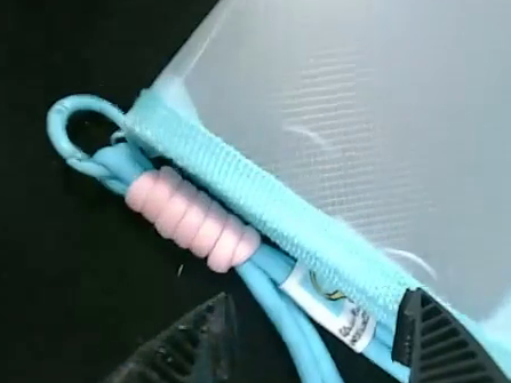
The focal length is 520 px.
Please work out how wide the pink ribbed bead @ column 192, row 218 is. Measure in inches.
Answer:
0.6 inches.
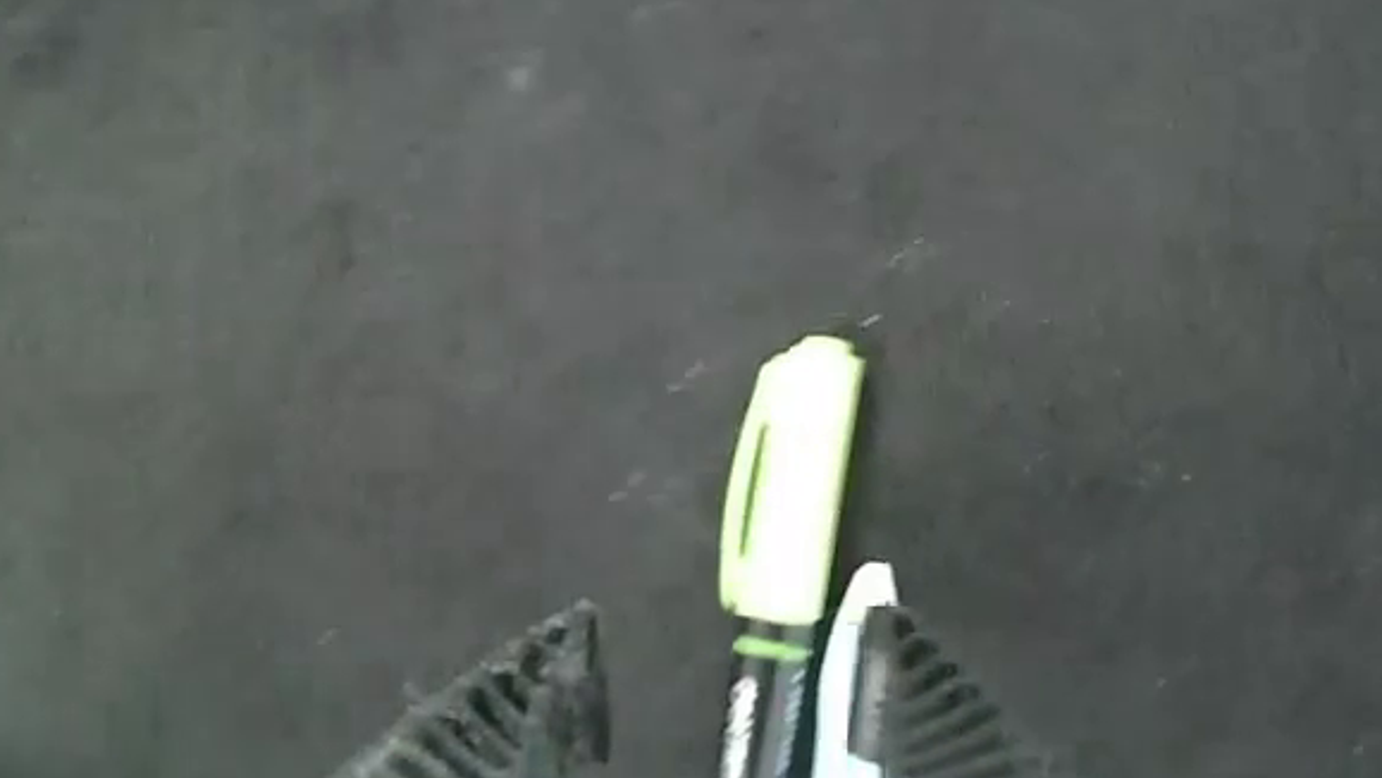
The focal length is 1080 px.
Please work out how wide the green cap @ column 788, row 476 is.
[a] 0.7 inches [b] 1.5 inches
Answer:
a
